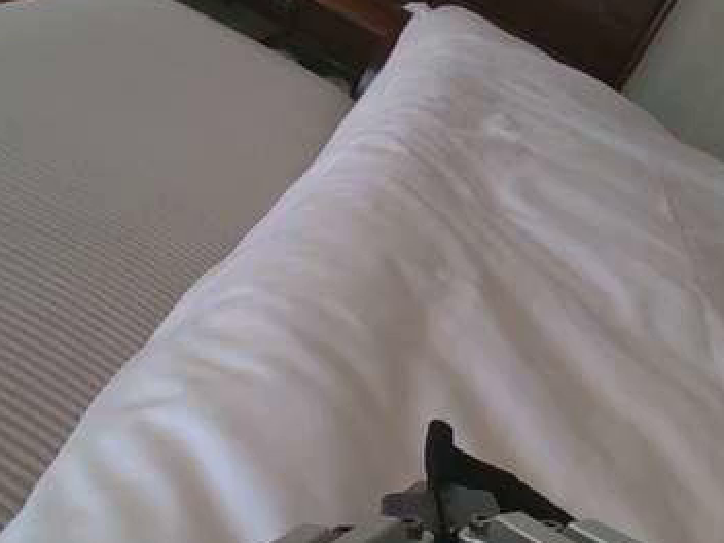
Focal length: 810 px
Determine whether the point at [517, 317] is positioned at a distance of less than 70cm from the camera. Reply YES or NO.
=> YES
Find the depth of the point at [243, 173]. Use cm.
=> about 91.0cm
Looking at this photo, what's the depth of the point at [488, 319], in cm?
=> about 46.6cm
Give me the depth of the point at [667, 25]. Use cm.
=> about 310.1cm
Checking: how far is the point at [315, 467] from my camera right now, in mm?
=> about 299mm
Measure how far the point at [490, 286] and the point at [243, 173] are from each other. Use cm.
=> about 46.8cm
